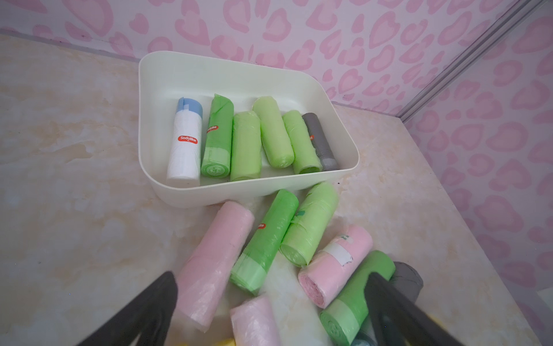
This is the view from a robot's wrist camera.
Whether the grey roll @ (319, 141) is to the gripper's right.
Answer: yes
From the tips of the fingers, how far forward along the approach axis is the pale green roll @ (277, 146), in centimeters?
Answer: approx. 27.4 cm
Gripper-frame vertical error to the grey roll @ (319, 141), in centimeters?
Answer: 4.0 cm down
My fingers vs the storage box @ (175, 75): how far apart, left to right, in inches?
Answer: 7.0 in left
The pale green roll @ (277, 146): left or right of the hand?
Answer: right
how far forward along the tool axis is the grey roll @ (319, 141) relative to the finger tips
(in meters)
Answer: approx. 0.326 m
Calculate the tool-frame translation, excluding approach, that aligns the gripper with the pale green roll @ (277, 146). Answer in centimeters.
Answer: 1.3 cm right and 3.2 cm down
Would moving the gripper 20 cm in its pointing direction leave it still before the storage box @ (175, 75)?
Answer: yes
